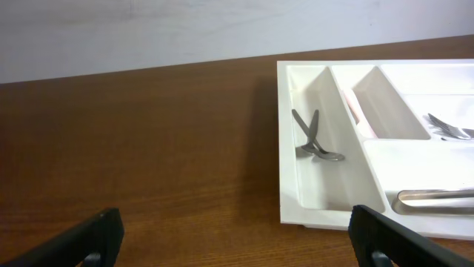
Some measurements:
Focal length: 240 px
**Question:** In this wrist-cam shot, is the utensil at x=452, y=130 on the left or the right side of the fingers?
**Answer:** Right

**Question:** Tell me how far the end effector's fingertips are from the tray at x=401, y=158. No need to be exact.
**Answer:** 27 centimetres

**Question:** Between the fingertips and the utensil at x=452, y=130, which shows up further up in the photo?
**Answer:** The utensil at x=452, y=130

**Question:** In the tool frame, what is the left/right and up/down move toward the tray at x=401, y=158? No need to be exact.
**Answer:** Right 19 centimetres, down 8 centimetres

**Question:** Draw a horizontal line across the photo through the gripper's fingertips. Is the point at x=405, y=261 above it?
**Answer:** No

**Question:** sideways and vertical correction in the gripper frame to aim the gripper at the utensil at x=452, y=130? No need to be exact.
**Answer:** Right 31 centimetres, down 7 centimetres

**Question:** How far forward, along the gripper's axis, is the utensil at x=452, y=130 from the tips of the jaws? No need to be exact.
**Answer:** 24 centimetres

